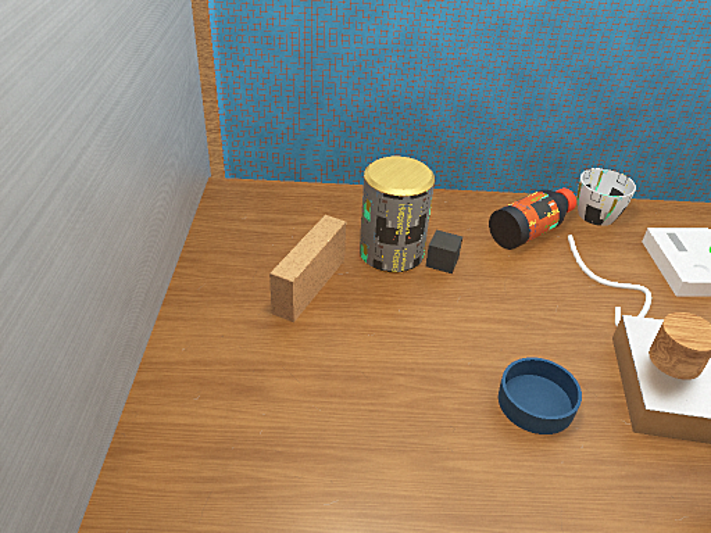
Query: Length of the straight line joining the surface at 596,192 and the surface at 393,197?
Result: Around 280 millimetres
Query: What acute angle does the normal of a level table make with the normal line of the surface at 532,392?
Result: Around 0°
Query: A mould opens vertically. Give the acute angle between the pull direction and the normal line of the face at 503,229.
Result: Around 90°
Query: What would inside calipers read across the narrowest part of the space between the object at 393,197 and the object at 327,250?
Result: Around 19 millimetres
